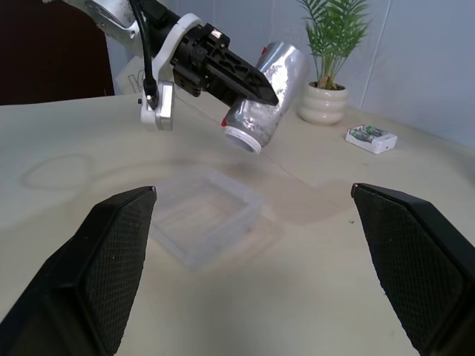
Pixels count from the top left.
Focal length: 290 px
Tell me how long the small packet at (370, 138) is, end to end.
0.091m.

camera to the small packet at (370, 138) distance pls
0.548m.

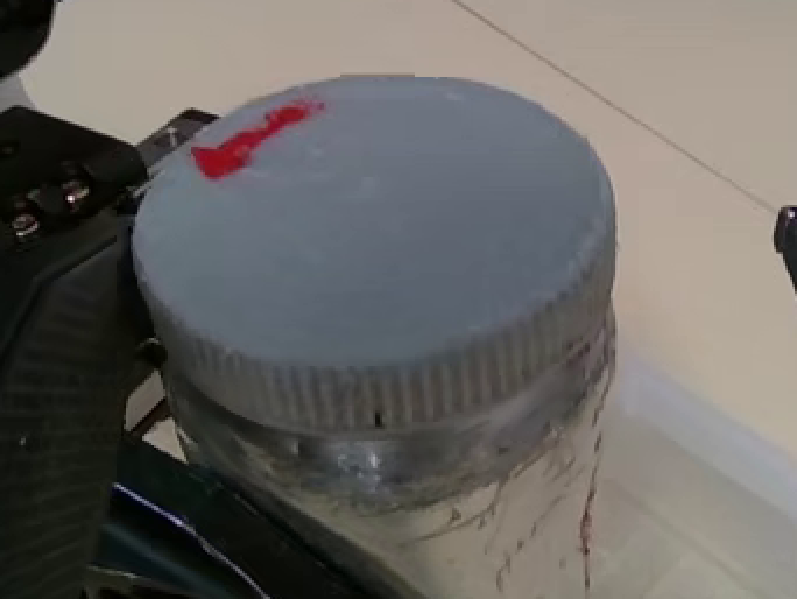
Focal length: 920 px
camera to the lid at (367, 245) distance pls
0.091m.

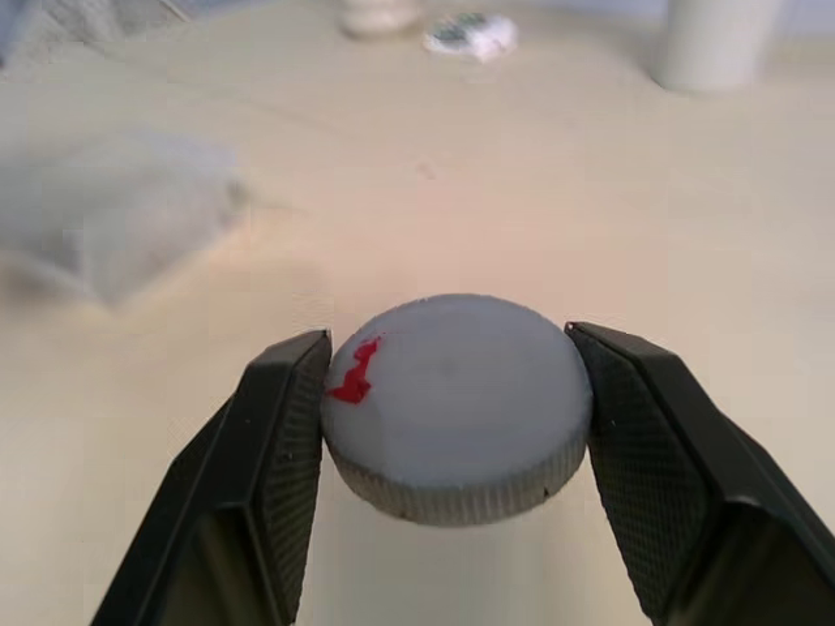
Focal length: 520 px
camera to the grey lid at (458, 403) distance pls
0.083m.

